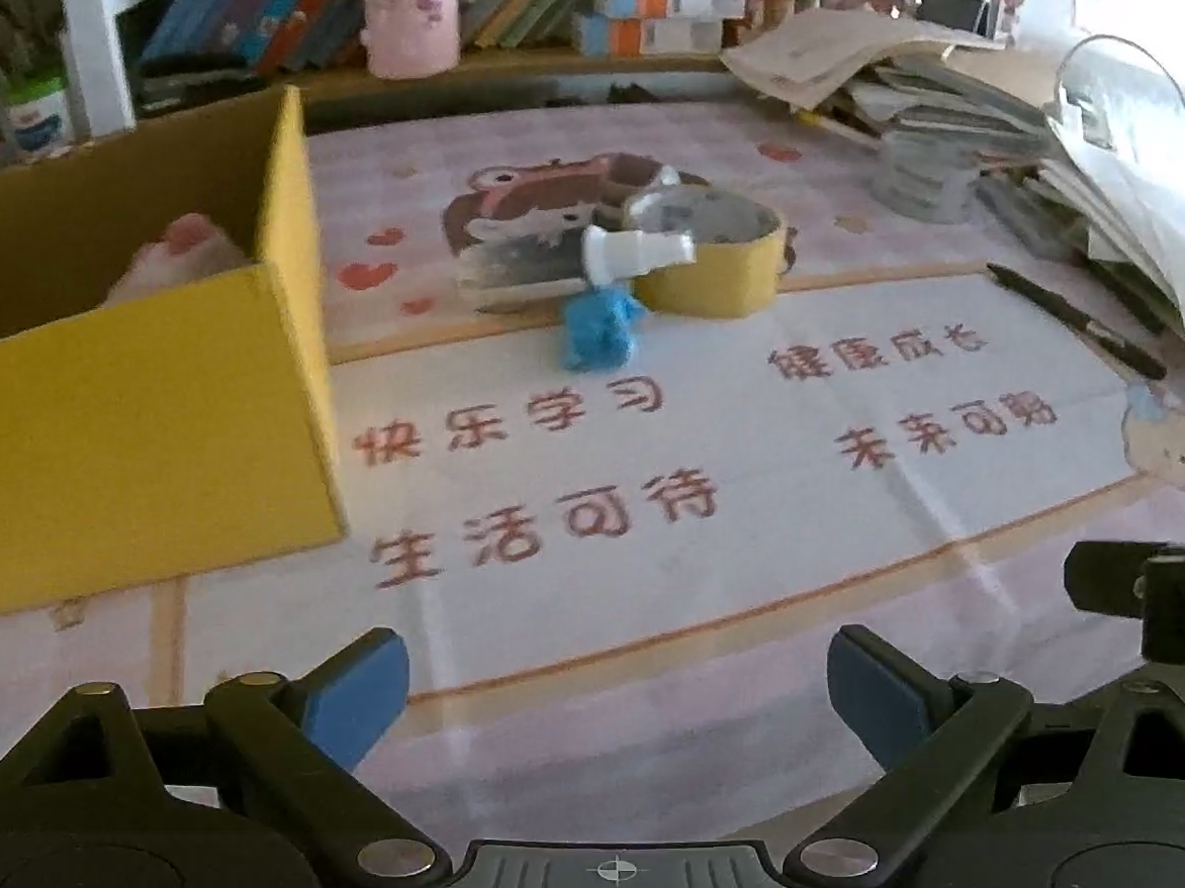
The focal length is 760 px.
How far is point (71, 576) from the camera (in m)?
0.224
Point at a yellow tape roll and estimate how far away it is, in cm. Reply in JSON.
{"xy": [713, 258], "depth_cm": 36.5}
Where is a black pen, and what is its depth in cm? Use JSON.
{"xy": [1076, 322], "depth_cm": 41.1}
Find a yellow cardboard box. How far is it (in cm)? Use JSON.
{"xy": [82, 405], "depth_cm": 18.5}
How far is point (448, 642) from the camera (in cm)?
23.9
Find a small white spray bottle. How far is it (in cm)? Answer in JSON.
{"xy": [631, 251], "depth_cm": 34.5}
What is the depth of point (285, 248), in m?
0.232
